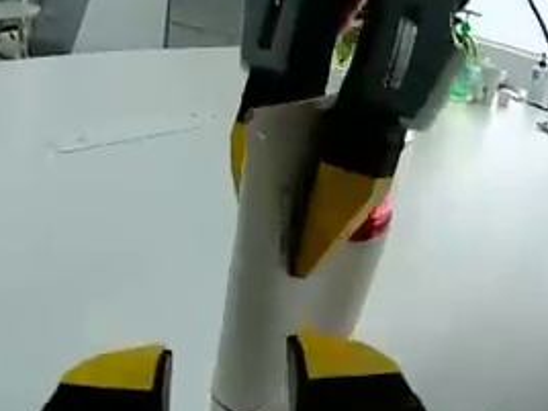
> Any idea how far the surface at 197,160 is from the white tube at 258,264? I need it in centimeters.
39.8
> Camera distance of the surface at 195,66? I need it in centimeters.
101.4
> how far away is the white tube at 258,264 from the camera in this shot
I need it in centimeters.
16.1
> Depth of the surface at 514,15 from the viewer? I need it in centimeters.
205.6
